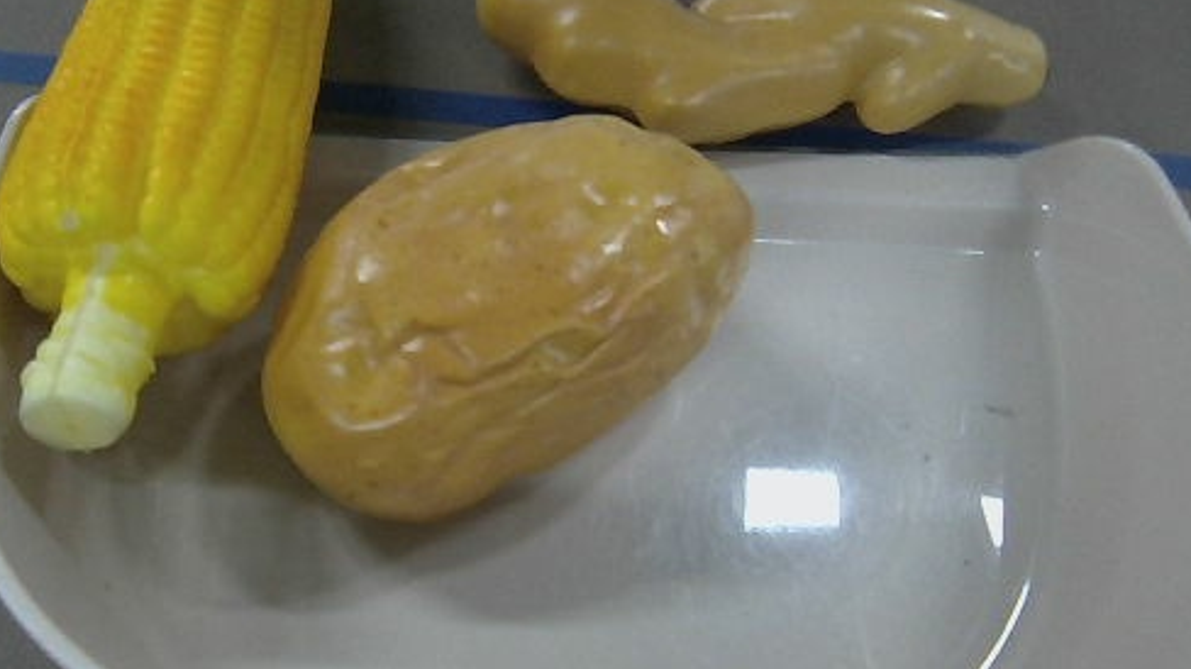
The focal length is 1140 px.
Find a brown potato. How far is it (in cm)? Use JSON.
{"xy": [521, 284], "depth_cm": 19.0}
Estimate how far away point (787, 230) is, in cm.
25.9
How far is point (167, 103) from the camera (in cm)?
20.4
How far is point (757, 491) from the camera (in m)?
0.229
